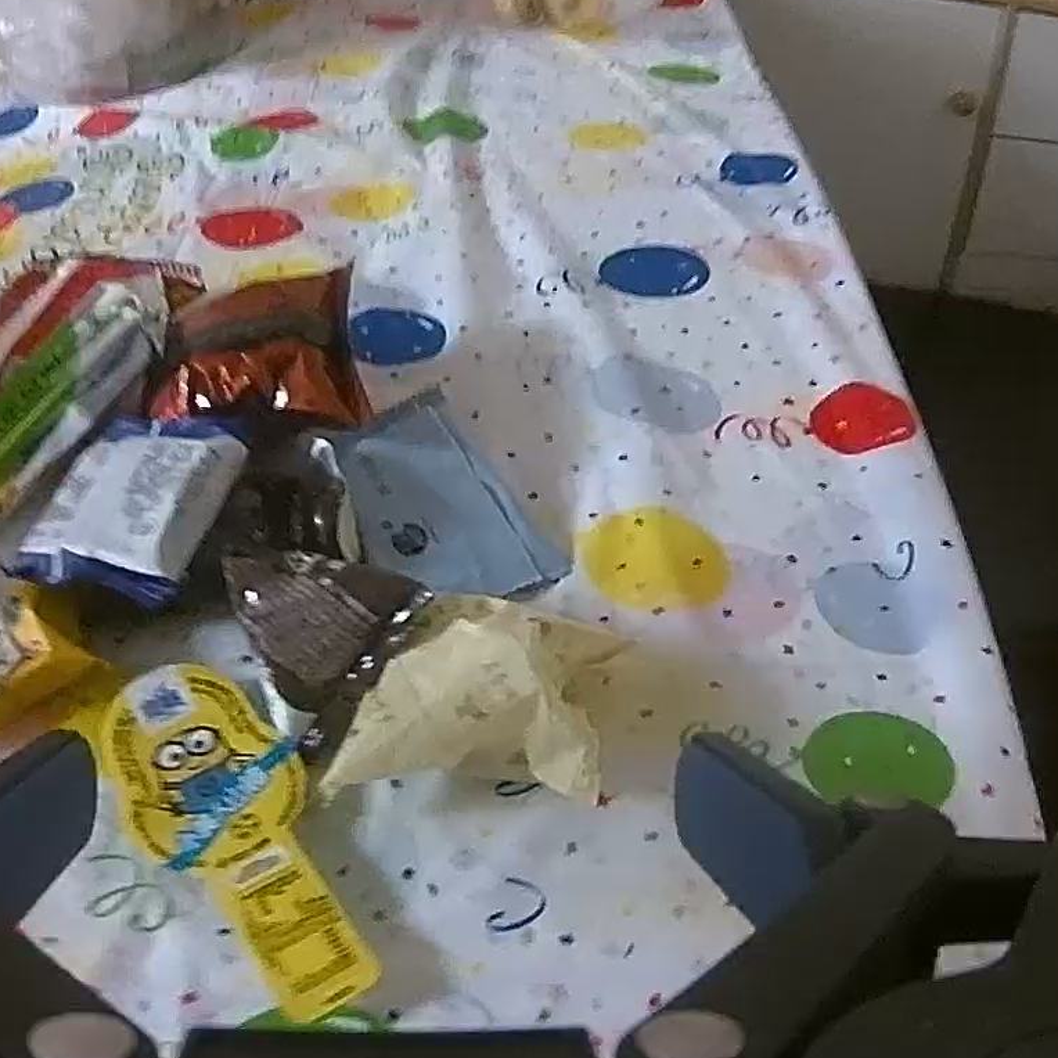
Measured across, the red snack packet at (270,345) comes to 69 mm.
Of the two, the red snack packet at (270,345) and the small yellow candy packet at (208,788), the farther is the red snack packet.
